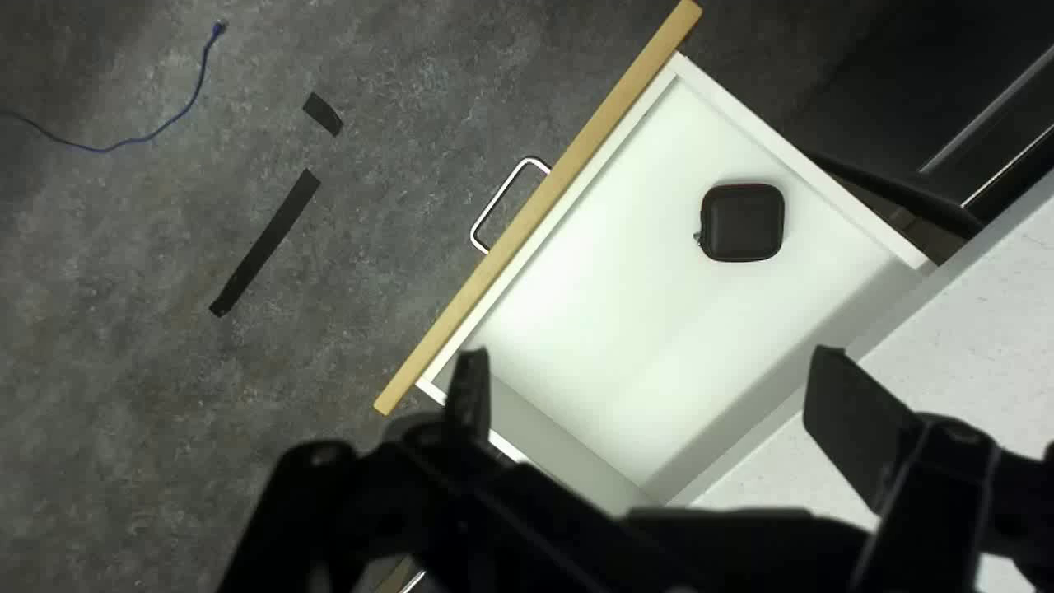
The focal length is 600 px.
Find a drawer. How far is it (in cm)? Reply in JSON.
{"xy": [626, 313], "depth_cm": 63.3}
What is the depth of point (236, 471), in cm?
171.5
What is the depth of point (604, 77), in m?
1.234
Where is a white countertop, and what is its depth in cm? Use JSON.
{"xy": [980, 345], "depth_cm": 45.1}
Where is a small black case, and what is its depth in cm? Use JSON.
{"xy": [743, 223], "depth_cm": 56.1}
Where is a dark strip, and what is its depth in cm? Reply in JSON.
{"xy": [264, 244], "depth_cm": 149.4}
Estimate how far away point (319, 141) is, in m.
1.388
